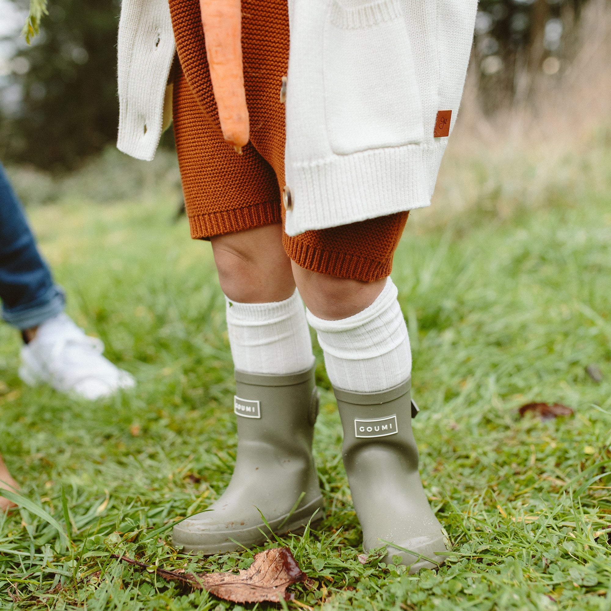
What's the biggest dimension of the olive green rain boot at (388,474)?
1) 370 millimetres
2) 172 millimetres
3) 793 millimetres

2) 172 millimetres

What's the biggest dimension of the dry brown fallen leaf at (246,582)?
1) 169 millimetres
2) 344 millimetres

1) 169 millimetres

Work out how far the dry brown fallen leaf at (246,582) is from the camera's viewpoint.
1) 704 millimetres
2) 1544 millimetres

1) 704 millimetres

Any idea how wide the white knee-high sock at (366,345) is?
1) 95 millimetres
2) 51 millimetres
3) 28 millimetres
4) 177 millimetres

1) 95 millimetres

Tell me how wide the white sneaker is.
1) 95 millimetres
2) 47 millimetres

1) 95 millimetres

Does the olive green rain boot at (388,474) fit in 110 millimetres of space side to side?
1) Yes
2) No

1) Yes

